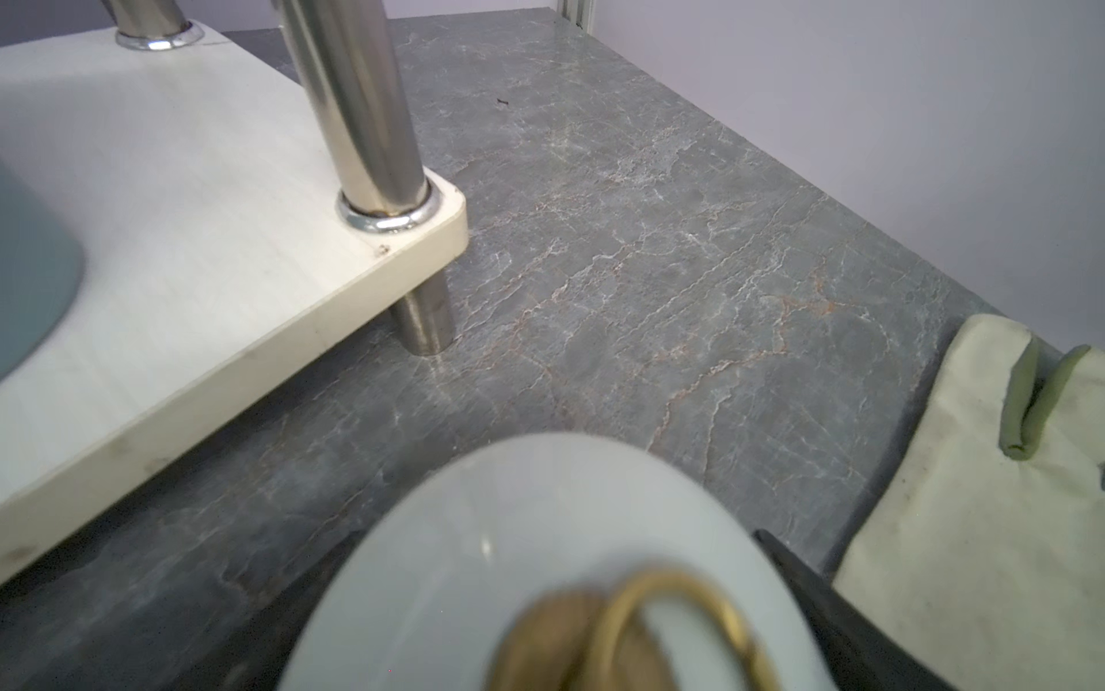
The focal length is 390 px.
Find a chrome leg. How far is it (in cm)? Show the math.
Location: (420, 312)
Edge pixels: (396, 320), (450, 309)
Size in the image = sqrt((450 - 396)**2 + (320 - 309)**2) = 55 px
Actual size ~ 2.1 cm
Depth = focal length * actual size / size in the image = 390 * 2.1 / 55 = 14.9 cm
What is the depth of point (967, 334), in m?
0.203
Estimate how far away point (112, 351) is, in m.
0.086
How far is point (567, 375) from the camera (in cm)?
17.1
